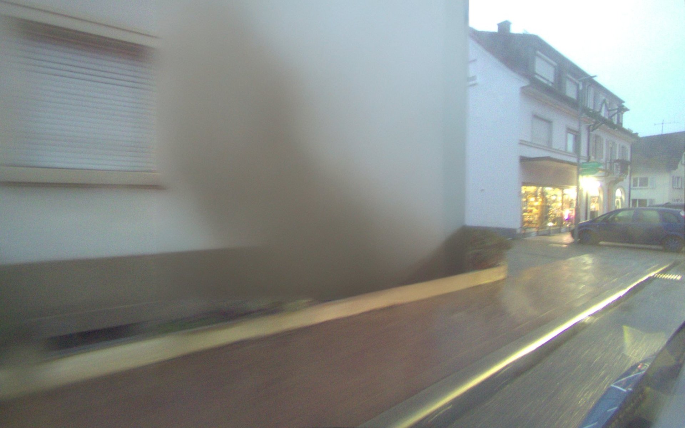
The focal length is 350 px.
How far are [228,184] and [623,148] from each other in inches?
1330

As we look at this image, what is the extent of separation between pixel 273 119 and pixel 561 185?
2026 cm

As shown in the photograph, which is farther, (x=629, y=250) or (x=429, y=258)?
(x=629, y=250)

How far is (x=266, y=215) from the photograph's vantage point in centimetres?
451

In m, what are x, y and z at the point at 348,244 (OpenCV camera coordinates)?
(0.15, 0.49, 5.17)

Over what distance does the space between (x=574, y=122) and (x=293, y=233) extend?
22.2 metres

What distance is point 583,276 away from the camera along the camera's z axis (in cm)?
761

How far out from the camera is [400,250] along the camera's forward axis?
5759 millimetres

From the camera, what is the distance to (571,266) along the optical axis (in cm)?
878

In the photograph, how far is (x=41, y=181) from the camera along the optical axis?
3.21 metres

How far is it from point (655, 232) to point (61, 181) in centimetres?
1774

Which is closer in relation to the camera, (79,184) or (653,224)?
(79,184)

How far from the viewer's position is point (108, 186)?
352 cm

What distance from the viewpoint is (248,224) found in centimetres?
437

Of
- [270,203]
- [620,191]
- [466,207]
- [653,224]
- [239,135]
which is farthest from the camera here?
[620,191]

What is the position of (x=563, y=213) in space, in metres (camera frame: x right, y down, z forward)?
(13.25, 0.21, 20.79)

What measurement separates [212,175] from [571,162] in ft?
60.7

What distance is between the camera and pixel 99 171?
3.48m

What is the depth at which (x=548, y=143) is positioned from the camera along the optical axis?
61.0ft

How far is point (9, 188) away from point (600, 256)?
13.4 meters

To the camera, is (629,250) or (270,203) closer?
(270,203)

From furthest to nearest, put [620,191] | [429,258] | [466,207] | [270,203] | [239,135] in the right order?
[620,191] > [466,207] > [429,258] > [270,203] > [239,135]

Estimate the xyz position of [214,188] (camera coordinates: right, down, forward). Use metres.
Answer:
(-1.44, -0.24, 4.14)
